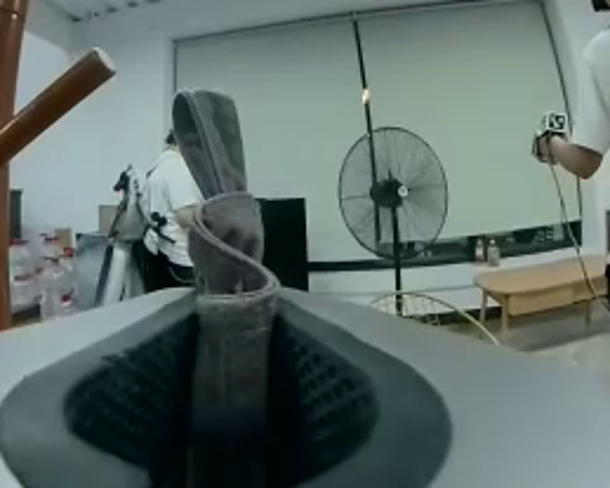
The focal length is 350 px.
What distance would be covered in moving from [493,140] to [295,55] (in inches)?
109.74

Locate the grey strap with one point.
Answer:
(220,189)

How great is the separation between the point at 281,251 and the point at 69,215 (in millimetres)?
3690

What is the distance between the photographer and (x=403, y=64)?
13.676ft

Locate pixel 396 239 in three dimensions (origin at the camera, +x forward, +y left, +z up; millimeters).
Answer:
(3183, -779, 23)

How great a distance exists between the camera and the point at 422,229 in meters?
3.163

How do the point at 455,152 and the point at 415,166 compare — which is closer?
the point at 415,166

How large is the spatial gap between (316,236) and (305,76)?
2.086 meters

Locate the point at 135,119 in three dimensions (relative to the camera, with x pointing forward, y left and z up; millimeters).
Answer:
(4442, 2383, 1657)

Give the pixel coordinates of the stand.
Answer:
(1, 95)

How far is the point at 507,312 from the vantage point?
291.7cm

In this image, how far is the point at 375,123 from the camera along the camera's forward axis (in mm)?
4361

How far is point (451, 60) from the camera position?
412.3cm

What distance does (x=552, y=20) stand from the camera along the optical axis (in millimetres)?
3858

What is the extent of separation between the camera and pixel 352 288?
178.40 inches

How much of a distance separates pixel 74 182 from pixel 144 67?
2.135m

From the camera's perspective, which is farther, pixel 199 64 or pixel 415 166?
pixel 199 64

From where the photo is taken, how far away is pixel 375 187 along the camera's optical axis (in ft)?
10.142
